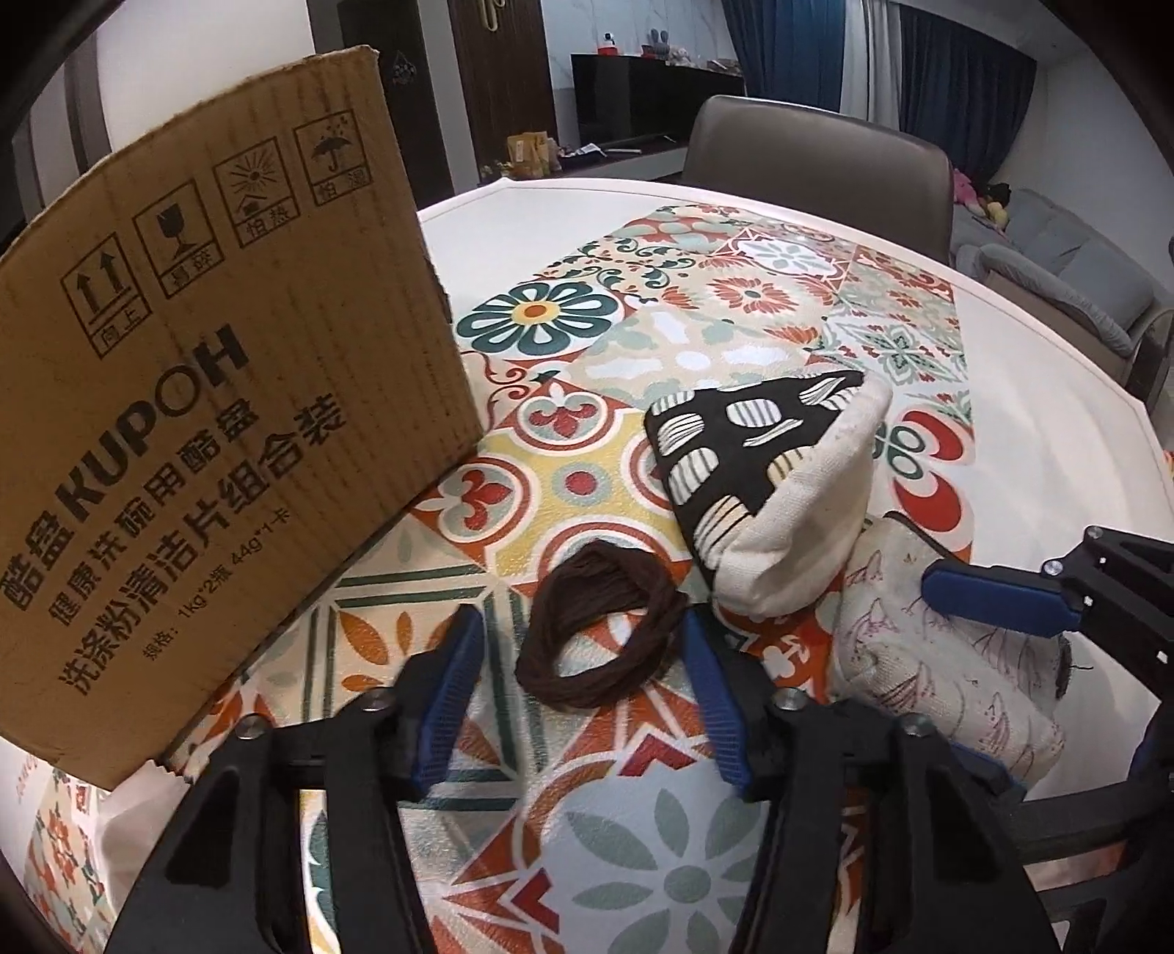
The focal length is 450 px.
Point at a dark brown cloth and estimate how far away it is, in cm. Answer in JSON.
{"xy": [605, 577], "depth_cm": 13.3}
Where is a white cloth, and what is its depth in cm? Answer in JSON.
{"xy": [882, 671], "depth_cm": 8.3}
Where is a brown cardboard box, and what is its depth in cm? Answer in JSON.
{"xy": [234, 382], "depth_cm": 8.6}
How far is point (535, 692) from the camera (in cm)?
11.0
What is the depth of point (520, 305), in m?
0.26
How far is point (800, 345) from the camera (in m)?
0.21
